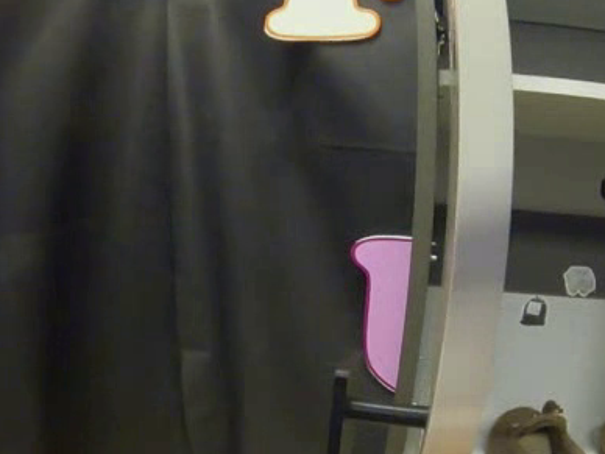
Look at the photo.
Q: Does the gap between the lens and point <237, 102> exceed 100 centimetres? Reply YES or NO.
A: NO
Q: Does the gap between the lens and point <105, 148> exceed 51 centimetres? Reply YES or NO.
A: YES
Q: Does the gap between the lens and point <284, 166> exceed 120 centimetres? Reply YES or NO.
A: NO
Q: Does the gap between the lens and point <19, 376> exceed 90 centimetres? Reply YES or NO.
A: NO
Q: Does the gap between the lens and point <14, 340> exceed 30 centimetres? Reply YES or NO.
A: YES
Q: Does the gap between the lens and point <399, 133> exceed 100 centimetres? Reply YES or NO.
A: NO
